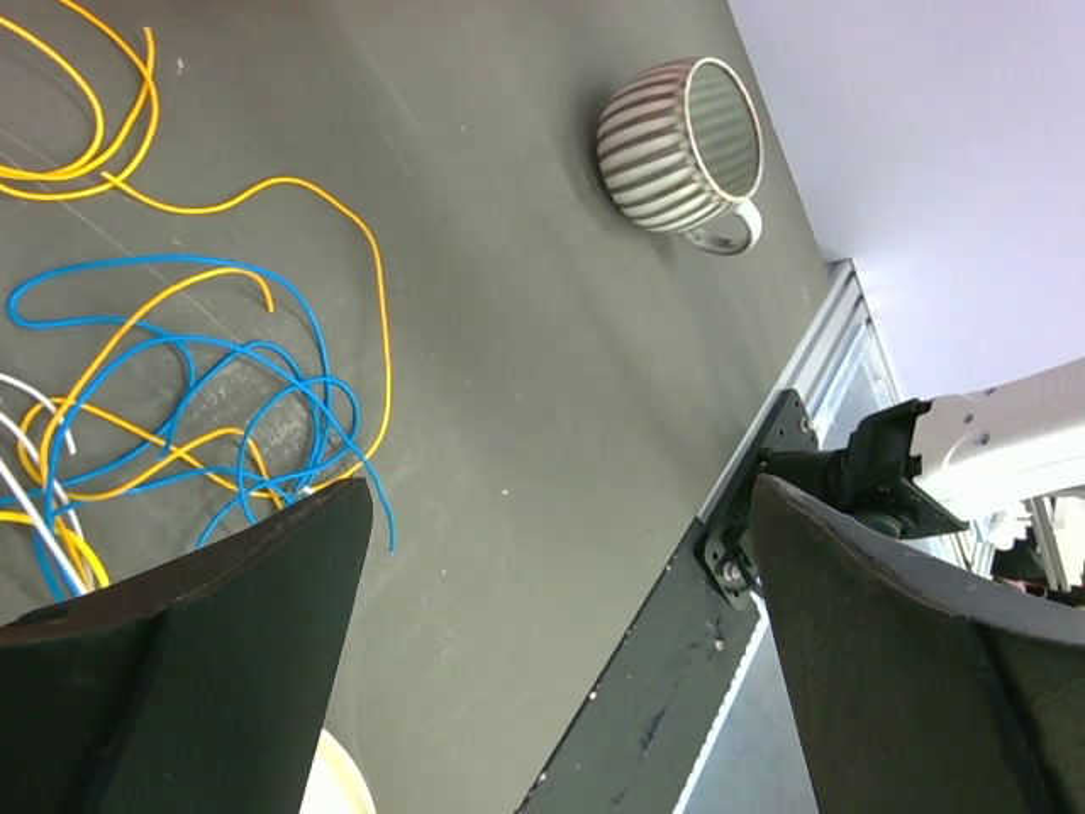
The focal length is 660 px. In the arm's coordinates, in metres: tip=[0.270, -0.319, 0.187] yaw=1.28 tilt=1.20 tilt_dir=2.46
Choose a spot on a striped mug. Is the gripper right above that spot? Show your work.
Striped mug: pixel (680, 148)
Where the gripper would land: (274, 506)
Gap right in the picture ≈ 0.186 m
Gap up in the picture ≈ 0.203 m
Picture right, in the arm's axes = (cos(yaw), sin(yaw)) = (cos(1.28), sin(1.28)) = (0.287, 0.958)
Picture up, in the arm's axes = (-sin(yaw), cos(yaw)) = (-0.958, 0.287)
Move = gap right * picture right + gap up * picture up = 0.186 * (0.287, 0.958) + 0.203 * (-0.958, 0.287) = (-0.141, 0.236) m
New position = tip + move = (0.270, -0.319) + (-0.141, 0.236) = (0.129, -0.083) m
Distance to move = sqrt((-0.141)^2 + 0.236^2) = 0.275 m
Lined up (within 0.02 m)? 0.275 >= 0.02, so no
